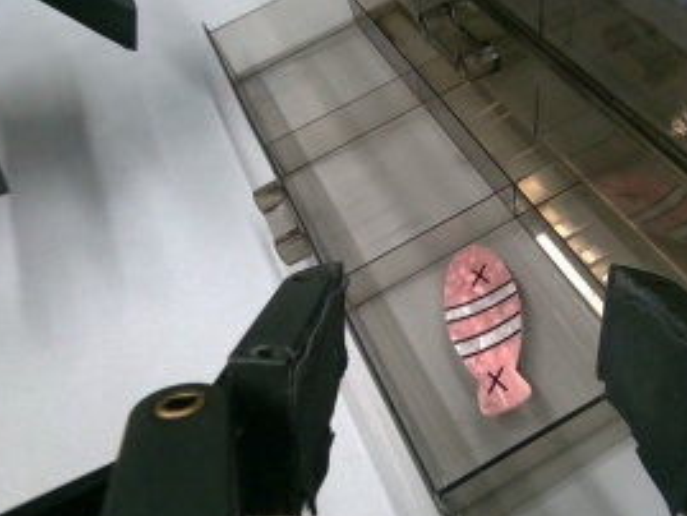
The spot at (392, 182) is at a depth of 21.4 cm.
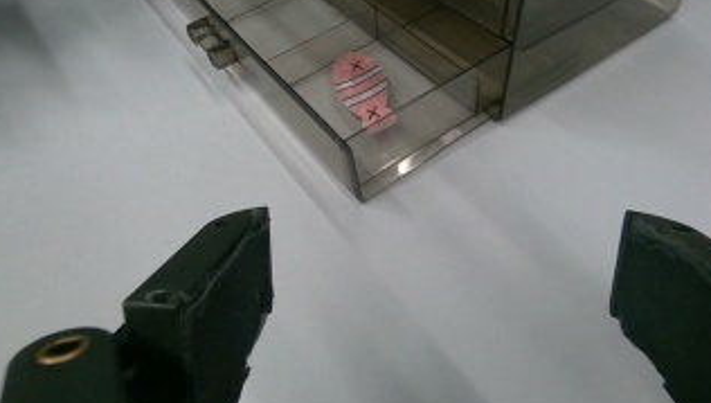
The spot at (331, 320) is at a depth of 16.1 cm.
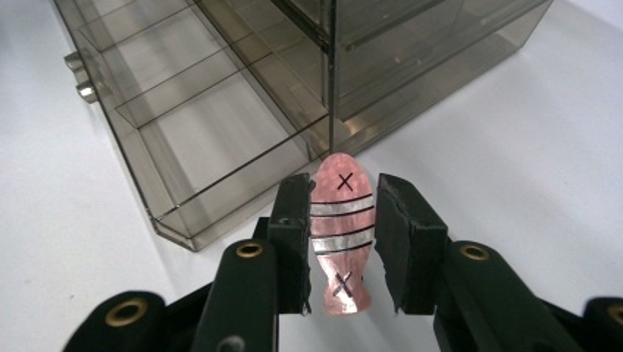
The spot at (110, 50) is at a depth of 20.0 cm.
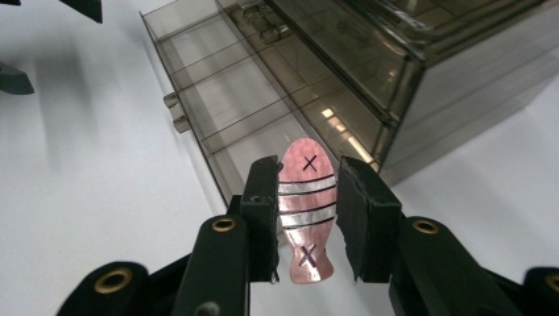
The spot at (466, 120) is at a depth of 14.6 cm.
